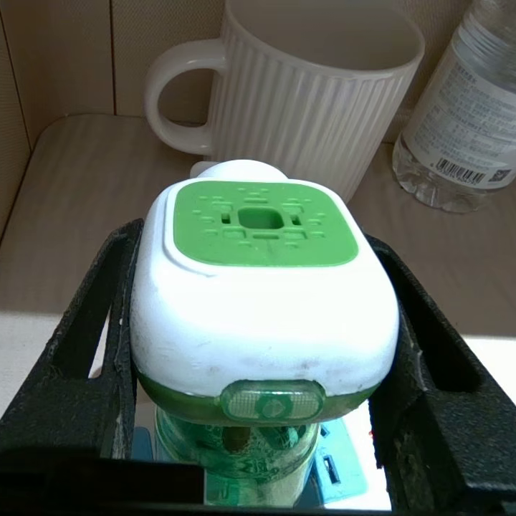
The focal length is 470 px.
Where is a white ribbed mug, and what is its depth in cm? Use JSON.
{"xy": [337, 40], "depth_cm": 27.6}
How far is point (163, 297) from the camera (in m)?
0.082
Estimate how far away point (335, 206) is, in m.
0.101
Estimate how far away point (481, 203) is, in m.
0.283
